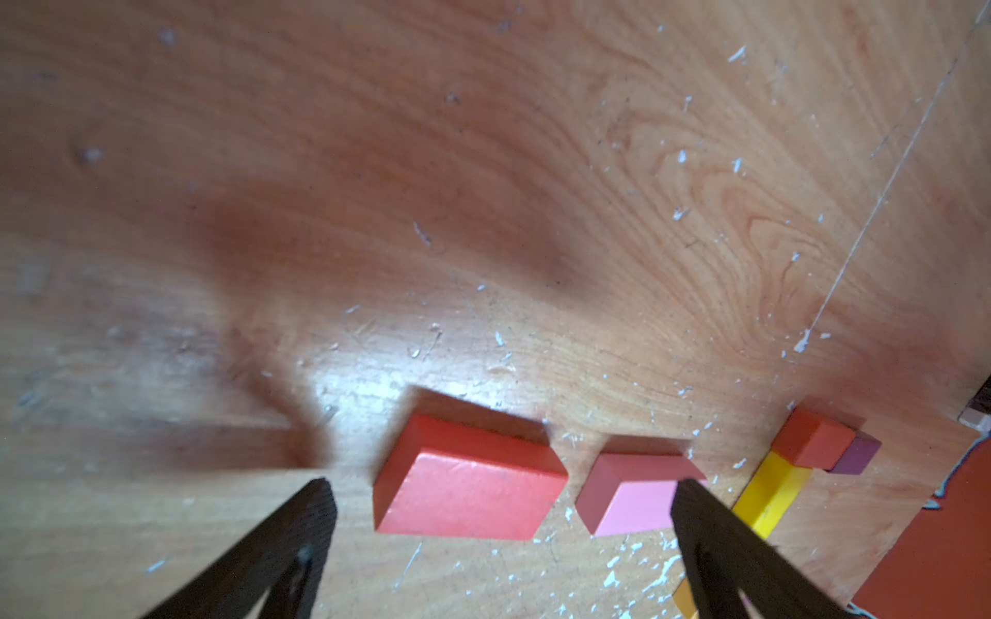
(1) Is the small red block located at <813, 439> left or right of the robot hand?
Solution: right
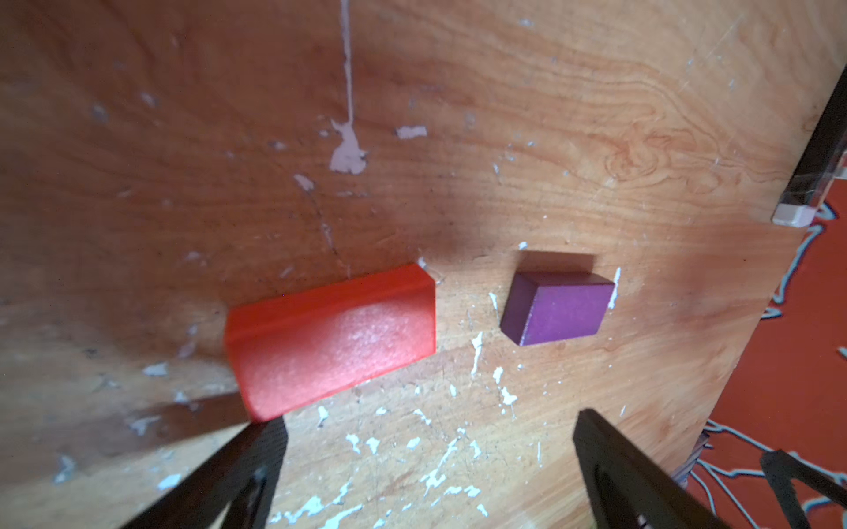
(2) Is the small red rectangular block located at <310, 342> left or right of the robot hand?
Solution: left
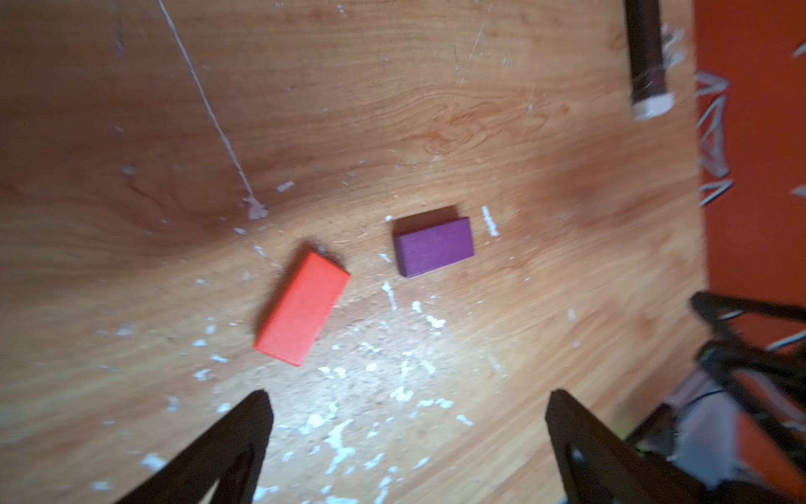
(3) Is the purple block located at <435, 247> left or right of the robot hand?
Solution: right
